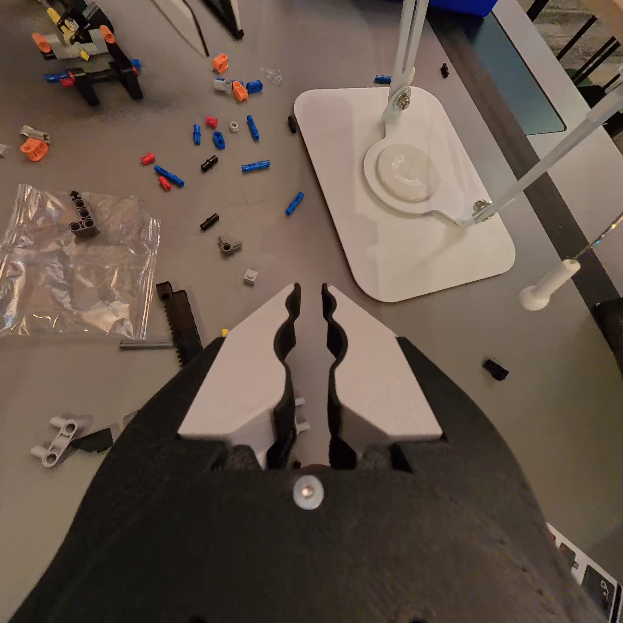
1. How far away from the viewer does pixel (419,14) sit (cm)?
~19.0 cm
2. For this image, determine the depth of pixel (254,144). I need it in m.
~0.234 m
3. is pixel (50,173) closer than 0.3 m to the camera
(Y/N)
Y
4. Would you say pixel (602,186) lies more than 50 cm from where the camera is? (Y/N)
N
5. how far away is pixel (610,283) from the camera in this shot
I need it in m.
~0.264 m
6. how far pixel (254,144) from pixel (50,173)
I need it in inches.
~6.1 in
